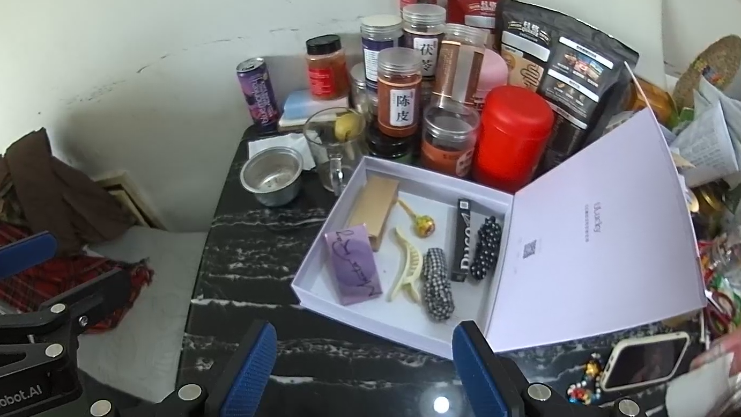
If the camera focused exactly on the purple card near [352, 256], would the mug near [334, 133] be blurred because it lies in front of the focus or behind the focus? behind the focus
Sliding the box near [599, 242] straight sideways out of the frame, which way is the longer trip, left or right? left
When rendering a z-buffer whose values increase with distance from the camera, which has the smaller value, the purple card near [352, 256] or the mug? the purple card
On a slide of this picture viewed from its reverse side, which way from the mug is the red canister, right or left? left
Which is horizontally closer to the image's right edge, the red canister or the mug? the red canister
